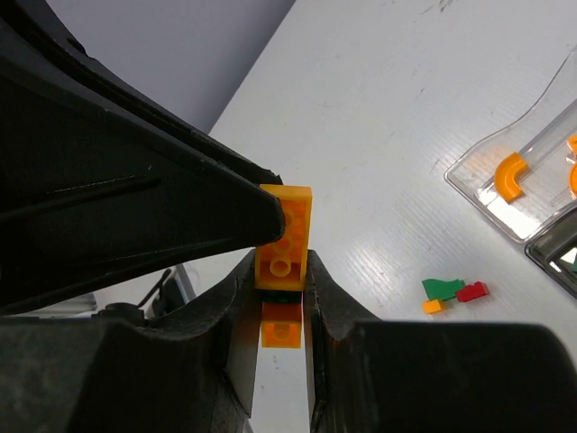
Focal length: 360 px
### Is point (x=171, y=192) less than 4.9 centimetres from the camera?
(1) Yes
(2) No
2

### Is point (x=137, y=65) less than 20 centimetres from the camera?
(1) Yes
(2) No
2

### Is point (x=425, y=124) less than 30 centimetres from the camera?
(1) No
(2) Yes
1

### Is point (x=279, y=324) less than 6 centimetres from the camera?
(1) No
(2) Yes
1

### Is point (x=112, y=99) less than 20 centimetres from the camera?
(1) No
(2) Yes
2

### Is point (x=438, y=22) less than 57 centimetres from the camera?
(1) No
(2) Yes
2

